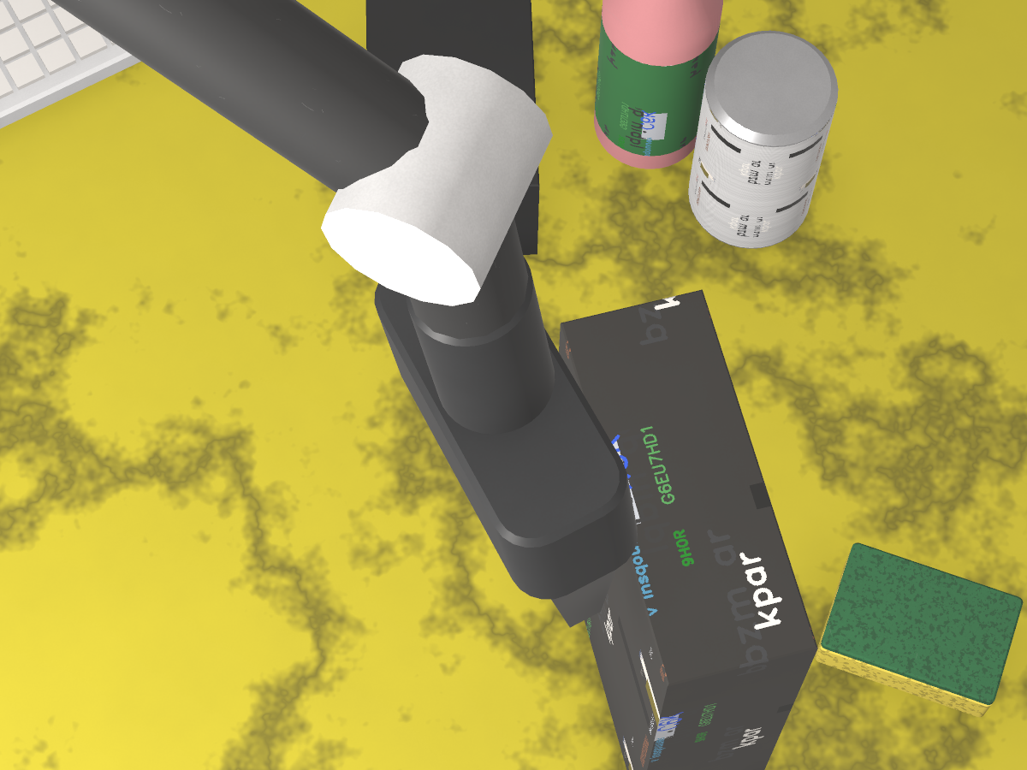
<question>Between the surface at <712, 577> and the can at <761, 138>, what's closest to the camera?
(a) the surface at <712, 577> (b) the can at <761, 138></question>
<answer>(a) the surface at <712, 577></answer>
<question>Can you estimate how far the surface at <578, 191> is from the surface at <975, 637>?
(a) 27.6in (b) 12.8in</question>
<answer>(b) 12.8in</answer>
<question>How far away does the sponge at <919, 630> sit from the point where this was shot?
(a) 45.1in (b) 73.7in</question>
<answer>(a) 45.1in</answer>
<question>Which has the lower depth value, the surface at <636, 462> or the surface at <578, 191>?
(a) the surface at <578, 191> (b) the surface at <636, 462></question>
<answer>(b) the surface at <636, 462></answer>
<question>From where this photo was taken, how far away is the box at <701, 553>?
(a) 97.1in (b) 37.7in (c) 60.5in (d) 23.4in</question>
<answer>(b) 37.7in</answer>
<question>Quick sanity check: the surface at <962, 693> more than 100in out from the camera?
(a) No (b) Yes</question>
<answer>(a) No</answer>
